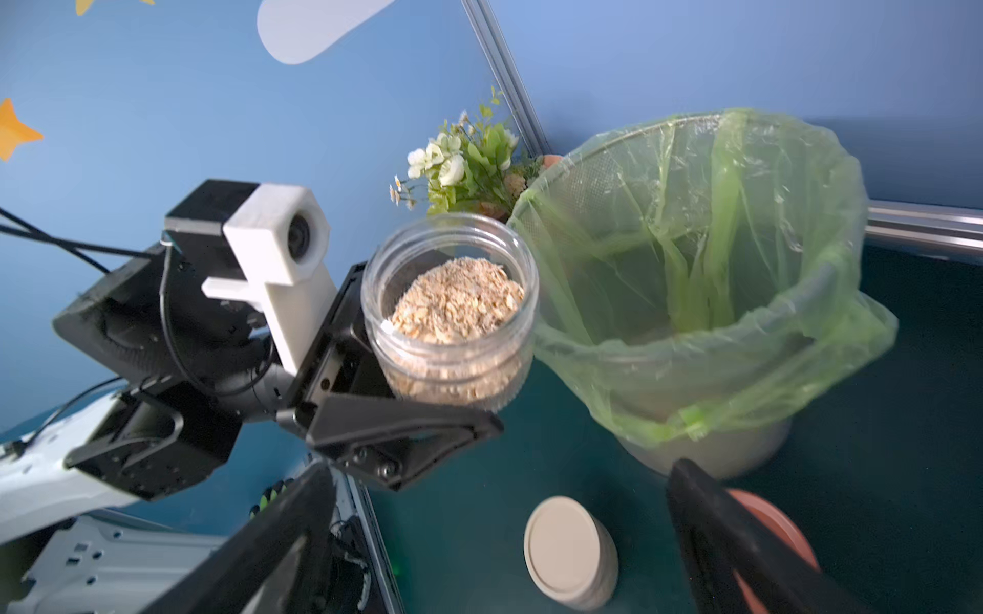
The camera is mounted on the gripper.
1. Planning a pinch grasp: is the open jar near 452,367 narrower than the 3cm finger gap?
no
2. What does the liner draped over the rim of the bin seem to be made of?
It seems to be made of thin, see-through plastic.
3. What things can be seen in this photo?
There is a robot arm with a camera and gripper, a clear jar of flakes, a bin with a green liner, a bunch of flowers, a small pale lidded container, and a reddish round object.
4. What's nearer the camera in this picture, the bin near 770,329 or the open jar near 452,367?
open jar
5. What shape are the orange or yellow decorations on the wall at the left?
Star-shaped
